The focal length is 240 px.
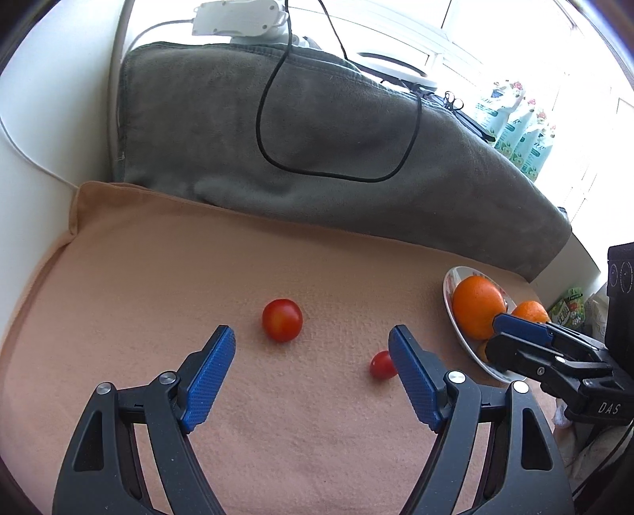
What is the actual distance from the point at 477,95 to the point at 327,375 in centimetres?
61.4

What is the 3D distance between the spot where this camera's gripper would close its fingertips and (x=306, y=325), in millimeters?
73

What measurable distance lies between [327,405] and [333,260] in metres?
0.156

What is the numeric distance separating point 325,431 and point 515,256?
1.515ft

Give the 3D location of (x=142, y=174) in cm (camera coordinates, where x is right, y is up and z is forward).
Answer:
(-20.3, 10.6, 22.4)

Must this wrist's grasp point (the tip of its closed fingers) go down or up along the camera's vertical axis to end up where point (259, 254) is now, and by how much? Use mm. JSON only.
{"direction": "up", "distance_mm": 44}

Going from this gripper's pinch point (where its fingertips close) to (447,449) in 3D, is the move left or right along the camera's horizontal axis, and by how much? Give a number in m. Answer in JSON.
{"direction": "right", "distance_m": 0.035}

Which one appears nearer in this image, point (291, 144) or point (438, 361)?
point (438, 361)

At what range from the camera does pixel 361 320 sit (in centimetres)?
21.9

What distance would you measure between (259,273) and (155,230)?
12.7 centimetres

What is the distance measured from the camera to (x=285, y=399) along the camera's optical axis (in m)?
0.151

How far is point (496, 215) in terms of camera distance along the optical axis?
284mm

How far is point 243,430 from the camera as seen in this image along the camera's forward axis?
12.6cm

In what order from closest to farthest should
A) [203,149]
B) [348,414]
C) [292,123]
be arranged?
[348,414] → [292,123] → [203,149]

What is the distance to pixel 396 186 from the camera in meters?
0.244

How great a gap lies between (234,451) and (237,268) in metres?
0.158

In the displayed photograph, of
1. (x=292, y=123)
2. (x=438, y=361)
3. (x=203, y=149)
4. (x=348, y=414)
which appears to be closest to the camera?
(x=438, y=361)

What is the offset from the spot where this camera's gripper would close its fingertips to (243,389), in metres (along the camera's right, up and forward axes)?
(-0.047, -0.052, 0.017)

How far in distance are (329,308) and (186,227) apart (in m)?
0.173

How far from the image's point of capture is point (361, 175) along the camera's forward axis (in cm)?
24.2

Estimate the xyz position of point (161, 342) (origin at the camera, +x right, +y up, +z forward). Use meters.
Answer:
(-0.112, -0.058, 0.149)

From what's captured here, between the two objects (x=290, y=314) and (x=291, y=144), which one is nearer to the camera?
(x=290, y=314)

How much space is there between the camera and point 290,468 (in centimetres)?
11.4

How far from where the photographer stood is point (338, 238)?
0.294 m

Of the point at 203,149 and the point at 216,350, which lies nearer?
the point at 216,350

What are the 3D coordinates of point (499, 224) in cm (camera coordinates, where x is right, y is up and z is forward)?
(29.5, 6.1, 29.9)

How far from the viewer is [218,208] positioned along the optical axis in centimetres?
26.1
